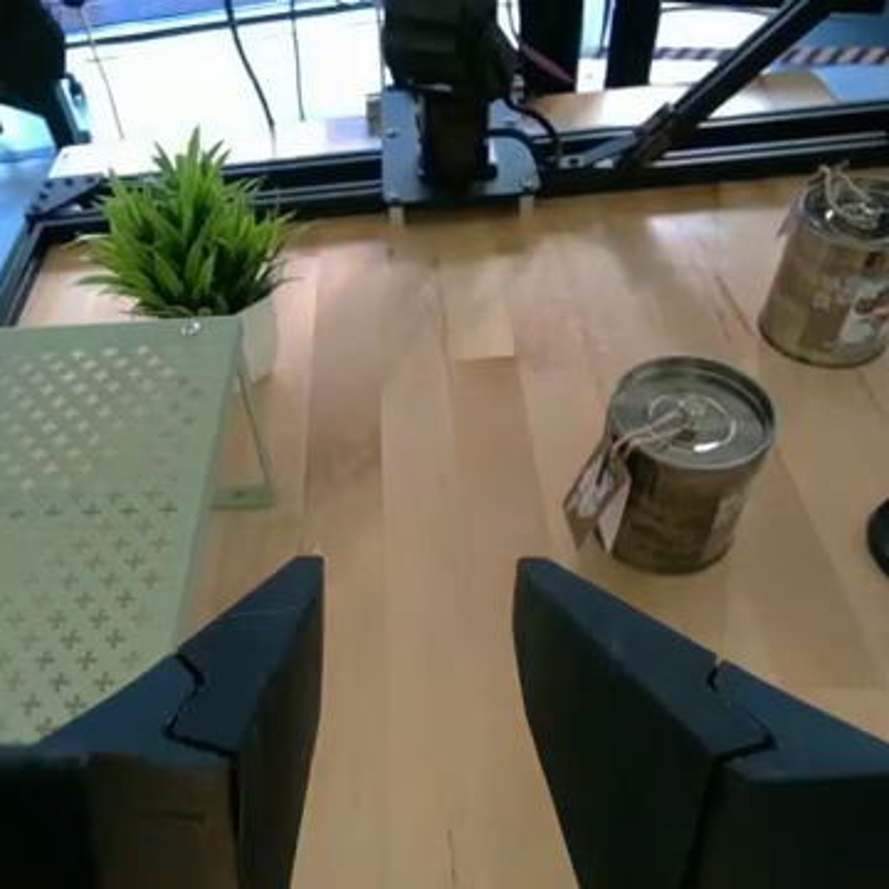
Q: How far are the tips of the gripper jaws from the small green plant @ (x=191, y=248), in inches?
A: The fingertips are 15.4 inches from the small green plant @ (x=191, y=248).
